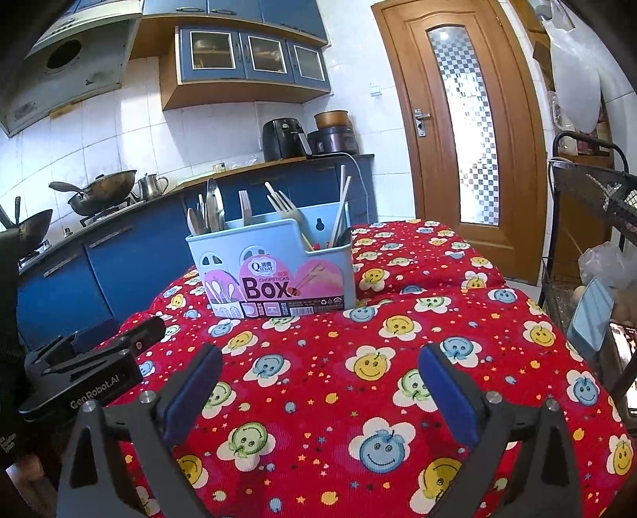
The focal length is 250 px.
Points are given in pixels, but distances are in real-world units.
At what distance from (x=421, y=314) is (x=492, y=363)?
90mm

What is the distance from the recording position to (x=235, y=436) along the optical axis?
0.449ft

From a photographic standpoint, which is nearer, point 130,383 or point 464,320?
point 130,383

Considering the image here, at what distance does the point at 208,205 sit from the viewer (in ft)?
0.979

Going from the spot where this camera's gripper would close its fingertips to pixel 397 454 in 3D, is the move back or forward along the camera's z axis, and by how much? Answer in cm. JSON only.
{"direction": "back", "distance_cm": 2.2}

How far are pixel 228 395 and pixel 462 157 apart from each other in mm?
1539

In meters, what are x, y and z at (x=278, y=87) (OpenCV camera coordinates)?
(-0.250, -1.157, 1.151)

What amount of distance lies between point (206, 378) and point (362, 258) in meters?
0.320

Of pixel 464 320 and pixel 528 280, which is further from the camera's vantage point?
pixel 528 280

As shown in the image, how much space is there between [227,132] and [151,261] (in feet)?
3.315

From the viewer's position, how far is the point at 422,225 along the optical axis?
1.613 ft

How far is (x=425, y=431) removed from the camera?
0.116 meters

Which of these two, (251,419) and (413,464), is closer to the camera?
(413,464)

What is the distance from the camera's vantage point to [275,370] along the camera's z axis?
0.196 meters

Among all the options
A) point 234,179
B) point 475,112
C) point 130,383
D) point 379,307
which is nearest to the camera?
point 130,383

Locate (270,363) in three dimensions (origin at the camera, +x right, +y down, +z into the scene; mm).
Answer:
(-43, 77, 204)

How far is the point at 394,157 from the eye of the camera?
140.3cm

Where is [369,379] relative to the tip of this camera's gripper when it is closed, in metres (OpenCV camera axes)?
(0.036, 0.040, 0.039)

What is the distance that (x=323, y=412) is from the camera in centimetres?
14.9

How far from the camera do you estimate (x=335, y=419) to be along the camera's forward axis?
0.465 ft

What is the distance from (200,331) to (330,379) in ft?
0.596

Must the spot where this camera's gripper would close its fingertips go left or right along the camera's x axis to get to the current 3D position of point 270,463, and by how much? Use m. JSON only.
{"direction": "left", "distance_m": 0.031}

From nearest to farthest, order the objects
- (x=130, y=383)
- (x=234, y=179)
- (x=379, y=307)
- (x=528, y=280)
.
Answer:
1. (x=130, y=383)
2. (x=379, y=307)
3. (x=234, y=179)
4. (x=528, y=280)

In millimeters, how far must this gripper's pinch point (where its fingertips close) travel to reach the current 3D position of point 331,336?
99

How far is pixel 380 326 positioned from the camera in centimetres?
22.4

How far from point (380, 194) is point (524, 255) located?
1059 millimetres

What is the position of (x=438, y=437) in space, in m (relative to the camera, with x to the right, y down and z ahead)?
(0.070, 0.095, 0.109)
